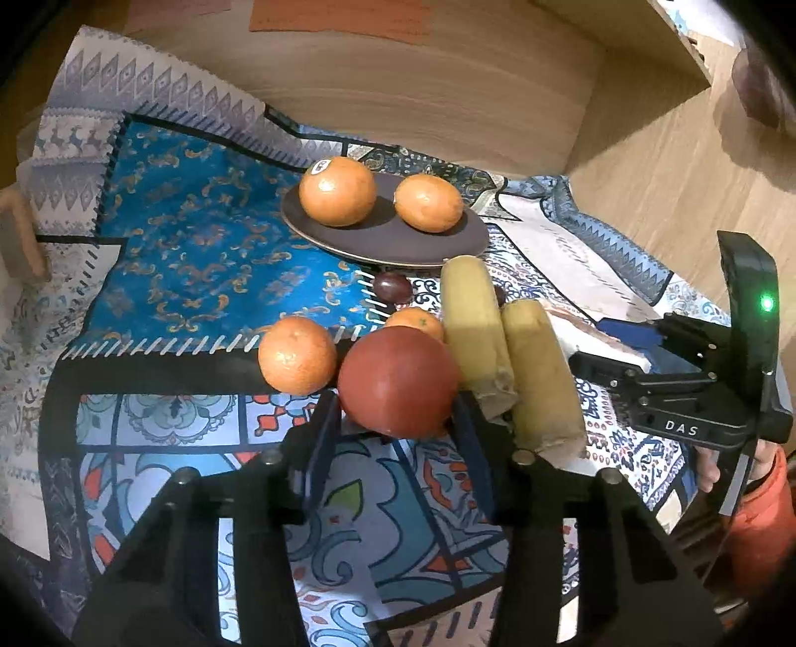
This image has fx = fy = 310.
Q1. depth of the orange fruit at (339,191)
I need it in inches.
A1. 8.7

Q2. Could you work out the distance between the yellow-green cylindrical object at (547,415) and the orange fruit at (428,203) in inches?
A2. 7.8

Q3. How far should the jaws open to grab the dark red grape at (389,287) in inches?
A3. 1.0

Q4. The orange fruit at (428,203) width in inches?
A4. 2.5

